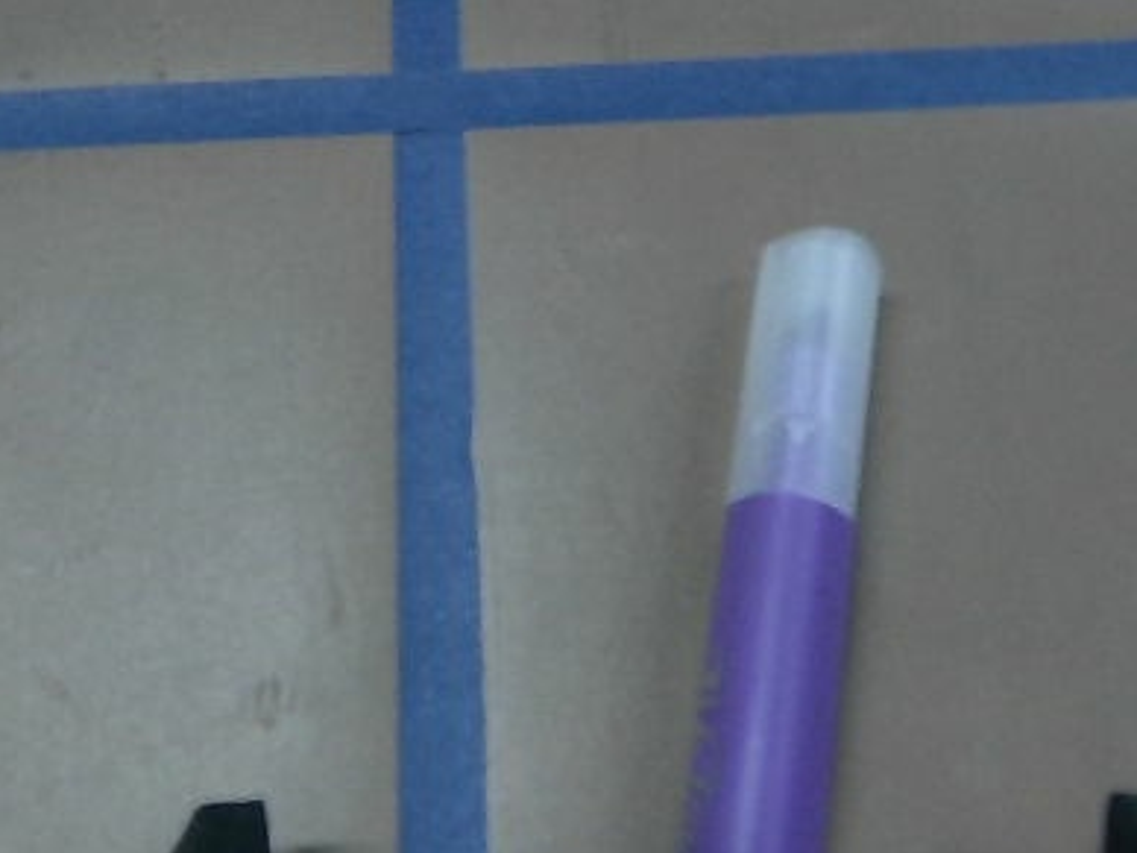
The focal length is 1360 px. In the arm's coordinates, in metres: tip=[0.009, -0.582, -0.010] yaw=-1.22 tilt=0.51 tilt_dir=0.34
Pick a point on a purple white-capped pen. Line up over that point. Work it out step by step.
Purple white-capped pen: pixel (786, 643)
Spot straight below the gripper: (692, 812)
Error right in the image ~ 0.009 m
Error up in the image ~ 0.017 m
Image right, in the arm's axes = (cos(yaw), sin(yaw)) = (cos(-1.22), sin(-1.22)) = (0.344, -0.939)
Image up, in the arm's axes = (-sin(yaw), cos(yaw)) = (0.939, 0.344)
Move = error right * image right + error up * image up = 0.009 * (0.344, -0.939) + 0.017 * (0.939, 0.344) = (0.019, -0.003) m
Goal = tip + move = (0.009, -0.582) + (0.019, -0.003) = (0.028, -0.585) m
Distance to move = sqrt(0.019**2 + (-0.003)**2) = 0.019 m
Already lined up (within 0.02 m)? 0.019 < 0.02, so yes
